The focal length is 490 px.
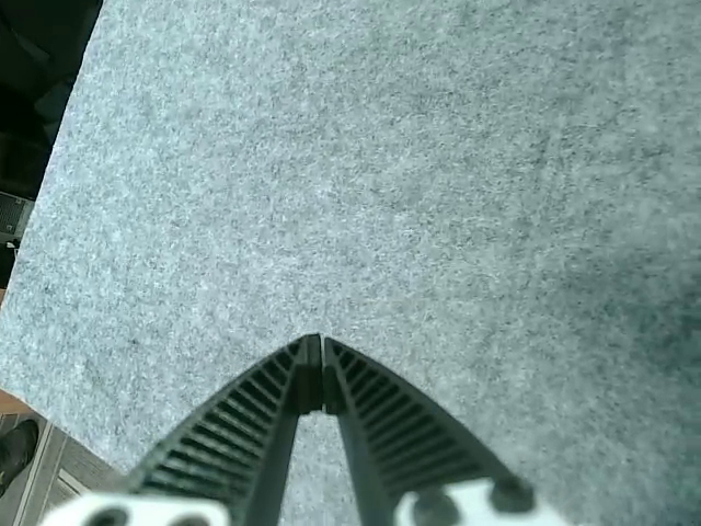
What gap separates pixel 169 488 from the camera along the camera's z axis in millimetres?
82

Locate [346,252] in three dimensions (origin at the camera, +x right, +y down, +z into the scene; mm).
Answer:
(-1, -6, 262)

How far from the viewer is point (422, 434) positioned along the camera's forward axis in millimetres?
93

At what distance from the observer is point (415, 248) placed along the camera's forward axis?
0.24 meters

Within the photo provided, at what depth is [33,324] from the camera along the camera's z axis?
1.218 ft

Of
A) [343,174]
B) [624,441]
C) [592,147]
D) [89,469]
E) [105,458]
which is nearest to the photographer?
[624,441]

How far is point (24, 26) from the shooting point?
2.157ft

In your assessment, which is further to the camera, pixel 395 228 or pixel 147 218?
pixel 147 218

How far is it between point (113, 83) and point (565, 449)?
386 millimetres

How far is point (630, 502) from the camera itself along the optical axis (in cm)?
18.6

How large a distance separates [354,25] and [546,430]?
0.769ft

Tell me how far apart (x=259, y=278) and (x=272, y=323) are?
0.03 metres

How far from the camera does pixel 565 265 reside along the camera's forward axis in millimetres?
212

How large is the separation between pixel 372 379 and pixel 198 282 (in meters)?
0.21

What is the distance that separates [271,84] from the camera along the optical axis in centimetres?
30.7

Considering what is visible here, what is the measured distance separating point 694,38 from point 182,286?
291 mm

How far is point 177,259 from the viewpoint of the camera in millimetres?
316

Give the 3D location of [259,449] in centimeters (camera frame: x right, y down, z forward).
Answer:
(-1.6, 3.4, 9.1)

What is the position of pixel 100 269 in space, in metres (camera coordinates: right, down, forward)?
(-0.174, 0.004, 0.348)

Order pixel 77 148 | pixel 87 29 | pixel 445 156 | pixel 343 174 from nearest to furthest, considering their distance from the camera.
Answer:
pixel 445 156 < pixel 343 174 < pixel 77 148 < pixel 87 29

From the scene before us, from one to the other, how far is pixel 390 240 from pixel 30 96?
2.610 feet

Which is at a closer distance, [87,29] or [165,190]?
[165,190]
